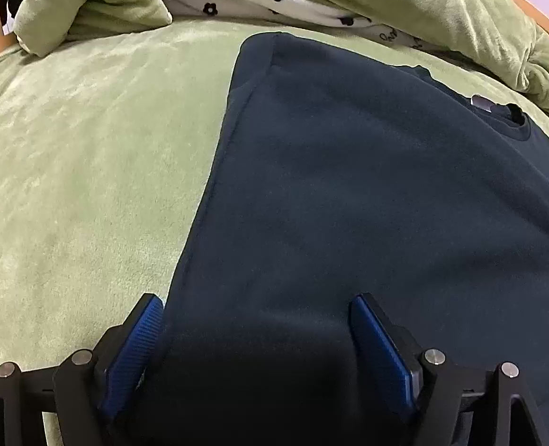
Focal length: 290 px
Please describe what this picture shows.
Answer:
A dark navy garment lies on a pale green sheet, with bunched green fabric along the far edge and two dark gripper fingers with blue tips in the foreground.
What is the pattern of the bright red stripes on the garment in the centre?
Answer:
The garment does not have bright red stripes; it is a plain dark navy colour.
What's the camera depth reading for the dark navy sweatshirt located at <380, 177>? Roughly is fine. Reply in plain English.
Answer:
The dark navy sweatshirt located at <380, 177> sits 135 mm from the camera.
Compute the depth of the green bed sheet located at <48, 177> in camera coordinates. Roughly is fine. Reply in plain English.
Answer:
The distance from the camera to the green bed sheet located at <48, 177> is 142 mm.
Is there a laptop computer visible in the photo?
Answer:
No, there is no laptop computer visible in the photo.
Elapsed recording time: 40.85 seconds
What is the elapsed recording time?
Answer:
The elapsed recording time is 40.85 seconds.
